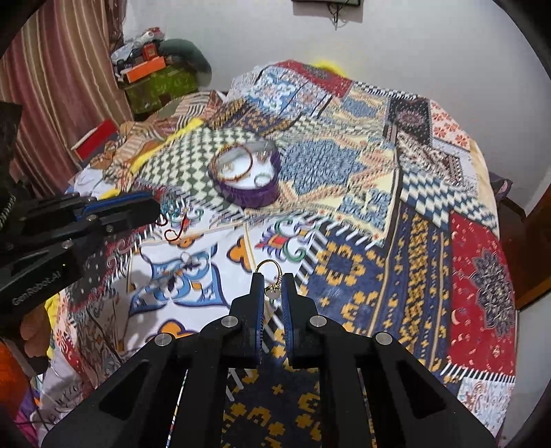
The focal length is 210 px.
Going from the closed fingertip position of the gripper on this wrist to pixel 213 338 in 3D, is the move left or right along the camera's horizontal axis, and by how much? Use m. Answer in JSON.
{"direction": "left", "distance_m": 0.021}

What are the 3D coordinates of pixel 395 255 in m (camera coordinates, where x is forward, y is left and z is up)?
(0.172, -0.119, -0.026)

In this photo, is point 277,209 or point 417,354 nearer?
point 417,354

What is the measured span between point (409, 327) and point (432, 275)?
0.07m

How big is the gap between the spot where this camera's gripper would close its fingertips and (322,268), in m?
0.06

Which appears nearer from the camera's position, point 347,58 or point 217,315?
point 217,315

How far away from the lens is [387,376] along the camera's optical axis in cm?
4.5

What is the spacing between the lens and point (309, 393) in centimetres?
9.5

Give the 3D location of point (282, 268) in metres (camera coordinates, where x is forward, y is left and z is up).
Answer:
(0.169, -0.012, -0.033)

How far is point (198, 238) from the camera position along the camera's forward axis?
0.763 ft

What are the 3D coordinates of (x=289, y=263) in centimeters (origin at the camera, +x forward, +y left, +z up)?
(17.2, -1.7, -2.9)

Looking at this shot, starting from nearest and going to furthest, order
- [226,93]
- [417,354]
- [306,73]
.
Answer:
[417,354], [306,73], [226,93]

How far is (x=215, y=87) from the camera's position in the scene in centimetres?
143.0

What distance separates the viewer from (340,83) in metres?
0.57

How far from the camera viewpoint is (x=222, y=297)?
0.15 metres

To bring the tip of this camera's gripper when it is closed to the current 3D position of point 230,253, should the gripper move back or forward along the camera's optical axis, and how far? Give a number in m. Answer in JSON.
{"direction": "forward", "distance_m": 0.052}

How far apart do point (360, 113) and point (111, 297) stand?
26.48 inches

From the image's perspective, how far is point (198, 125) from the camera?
51.3 cm

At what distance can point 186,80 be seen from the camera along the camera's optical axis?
127.8 centimetres

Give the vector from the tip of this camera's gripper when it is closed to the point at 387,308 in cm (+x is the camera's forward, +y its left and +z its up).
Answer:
(0.3, -8.8, -2.4)

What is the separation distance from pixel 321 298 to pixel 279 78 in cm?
58.0

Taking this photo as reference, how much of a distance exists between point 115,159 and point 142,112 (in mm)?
1021

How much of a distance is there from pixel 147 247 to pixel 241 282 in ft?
0.45

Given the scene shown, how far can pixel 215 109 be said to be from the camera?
870 millimetres

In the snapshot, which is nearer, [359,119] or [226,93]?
[359,119]

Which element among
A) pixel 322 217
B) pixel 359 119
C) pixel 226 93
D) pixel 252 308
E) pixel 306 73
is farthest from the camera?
pixel 226 93

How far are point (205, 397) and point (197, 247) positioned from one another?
0.627 ft
